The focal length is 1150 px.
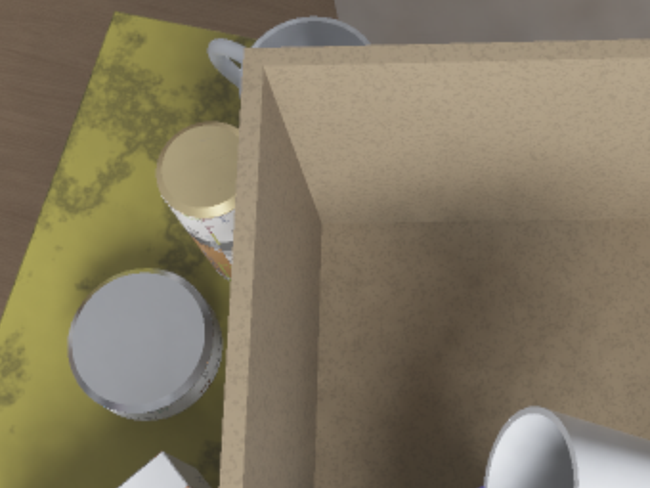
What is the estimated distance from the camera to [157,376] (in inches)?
25.94

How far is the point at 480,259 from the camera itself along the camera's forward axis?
2.260ft

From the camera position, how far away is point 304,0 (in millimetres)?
1645

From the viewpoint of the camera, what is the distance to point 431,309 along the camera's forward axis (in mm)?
683

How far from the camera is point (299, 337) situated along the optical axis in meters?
0.605

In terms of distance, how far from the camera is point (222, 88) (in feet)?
2.454

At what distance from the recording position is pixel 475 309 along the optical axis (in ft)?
2.232

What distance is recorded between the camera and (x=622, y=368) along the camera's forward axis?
2.163 ft

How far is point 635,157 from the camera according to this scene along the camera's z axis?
59.1cm
